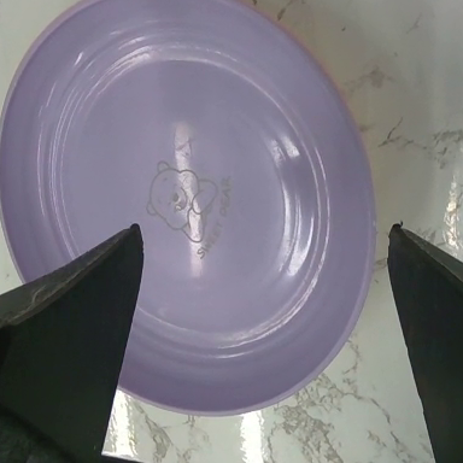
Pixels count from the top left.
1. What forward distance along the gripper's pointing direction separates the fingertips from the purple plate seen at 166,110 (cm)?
10.6
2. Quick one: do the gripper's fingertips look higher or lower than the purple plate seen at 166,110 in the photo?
lower
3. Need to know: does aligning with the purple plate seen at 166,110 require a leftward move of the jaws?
yes
